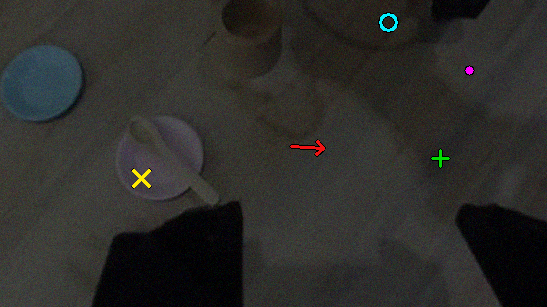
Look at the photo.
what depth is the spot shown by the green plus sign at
Depth: 431 mm.
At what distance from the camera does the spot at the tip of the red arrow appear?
Depth: 433 mm.
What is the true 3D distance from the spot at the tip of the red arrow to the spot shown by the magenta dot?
About 158 mm.
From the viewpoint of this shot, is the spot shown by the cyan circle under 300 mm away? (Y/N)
N
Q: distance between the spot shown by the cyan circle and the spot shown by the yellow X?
Looks like 279 mm.
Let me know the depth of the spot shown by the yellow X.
It's about 417 mm away.
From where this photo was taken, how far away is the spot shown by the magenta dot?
459 mm.
